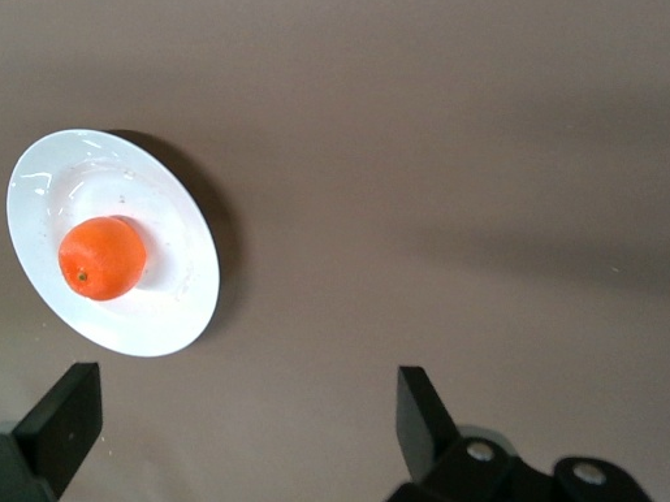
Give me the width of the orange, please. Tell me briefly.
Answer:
Roughly 73 mm.
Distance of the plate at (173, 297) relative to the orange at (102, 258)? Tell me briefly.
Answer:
About 80 mm apart.
